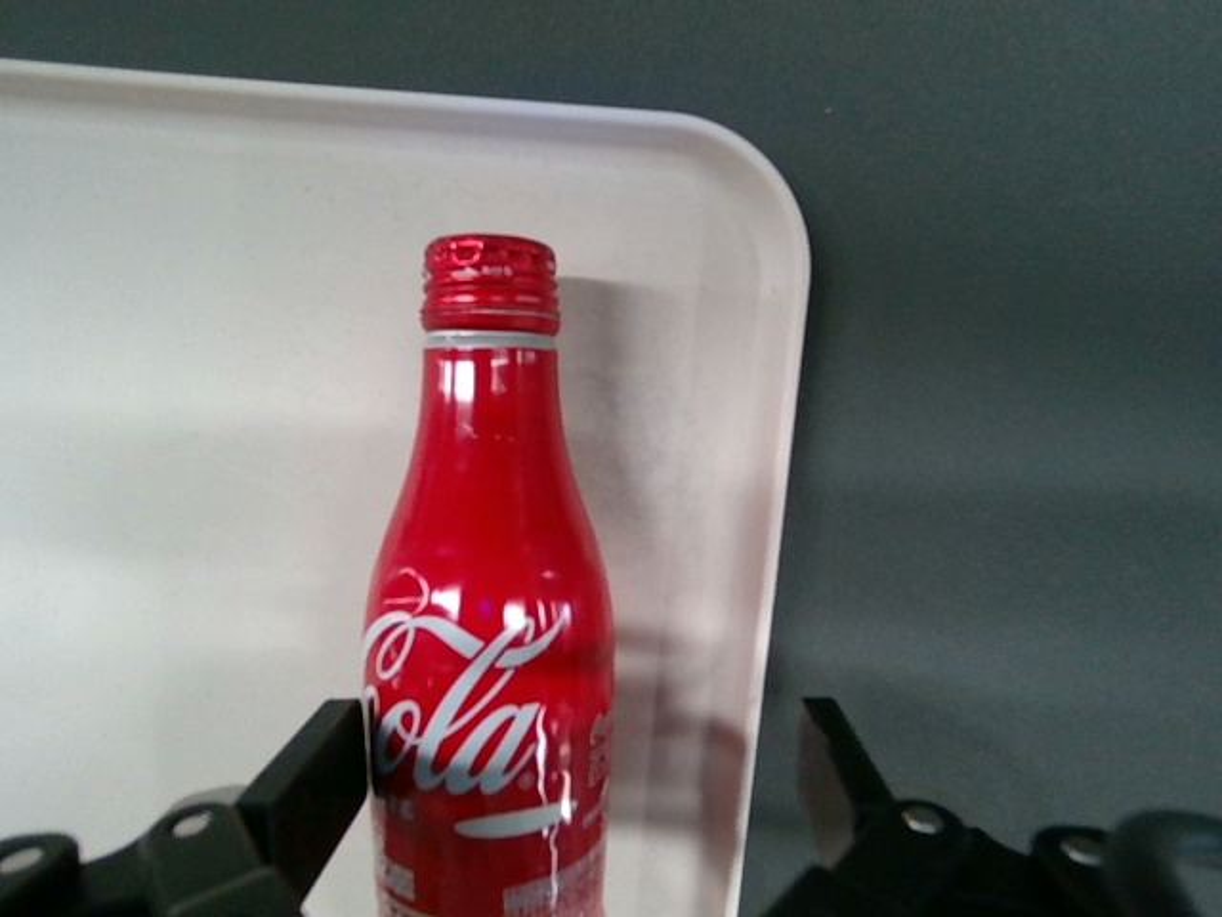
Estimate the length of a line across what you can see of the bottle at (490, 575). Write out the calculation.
Physical size ≈ 4.5 cm
Edges: (373, 575), (604, 575)
Size in the image = 604 − 373 = 231 px
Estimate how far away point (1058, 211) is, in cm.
17.8
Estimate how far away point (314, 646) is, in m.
0.189
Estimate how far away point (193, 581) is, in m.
0.189
